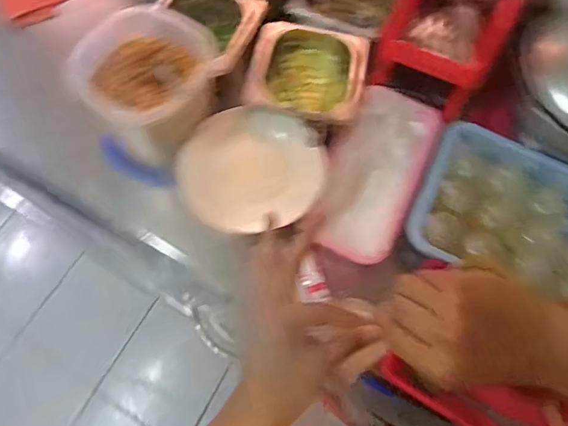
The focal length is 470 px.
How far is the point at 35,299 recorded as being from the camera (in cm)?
170.2

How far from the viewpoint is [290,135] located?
649mm

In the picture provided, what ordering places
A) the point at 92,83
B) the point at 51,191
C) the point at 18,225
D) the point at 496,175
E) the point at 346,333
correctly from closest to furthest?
the point at 346,333, the point at 92,83, the point at 496,175, the point at 51,191, the point at 18,225

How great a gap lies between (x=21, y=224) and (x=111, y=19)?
1.239 metres

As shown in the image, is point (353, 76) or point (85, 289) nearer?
point (353, 76)

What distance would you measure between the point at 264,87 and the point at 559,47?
0.425m

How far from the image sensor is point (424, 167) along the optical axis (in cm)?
69.0

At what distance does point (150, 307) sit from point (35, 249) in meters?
0.521

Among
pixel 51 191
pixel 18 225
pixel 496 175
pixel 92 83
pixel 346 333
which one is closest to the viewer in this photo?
pixel 346 333

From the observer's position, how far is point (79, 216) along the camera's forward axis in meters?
1.446

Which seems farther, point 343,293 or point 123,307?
point 123,307

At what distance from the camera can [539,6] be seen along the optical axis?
652 millimetres

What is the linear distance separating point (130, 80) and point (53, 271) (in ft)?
4.245

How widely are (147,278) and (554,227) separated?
1.137m

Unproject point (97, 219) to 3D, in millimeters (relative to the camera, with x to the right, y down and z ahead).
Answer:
(-575, 15, 1433)

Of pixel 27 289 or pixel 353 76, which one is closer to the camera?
pixel 353 76

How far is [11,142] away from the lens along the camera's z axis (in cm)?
133.9

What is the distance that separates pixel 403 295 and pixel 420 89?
1.531ft

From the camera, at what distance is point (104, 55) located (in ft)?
1.973

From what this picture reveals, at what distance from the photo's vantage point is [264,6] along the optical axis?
732 millimetres

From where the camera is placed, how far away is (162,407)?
1.390m

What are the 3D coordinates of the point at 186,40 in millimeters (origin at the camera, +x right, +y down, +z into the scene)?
(-136, -240, 616)

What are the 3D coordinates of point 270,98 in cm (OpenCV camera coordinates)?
(-2.1, -16.8, 66.1)
